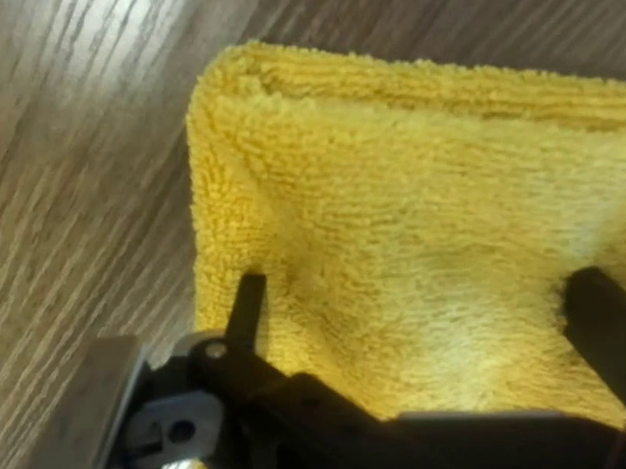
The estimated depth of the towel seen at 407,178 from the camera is 0.14m.
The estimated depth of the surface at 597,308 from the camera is 0.14m.
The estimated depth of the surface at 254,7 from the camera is 0.14m.
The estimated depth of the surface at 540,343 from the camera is 0.16m.
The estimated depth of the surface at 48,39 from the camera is 0.15m.
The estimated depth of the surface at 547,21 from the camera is 0.13m.
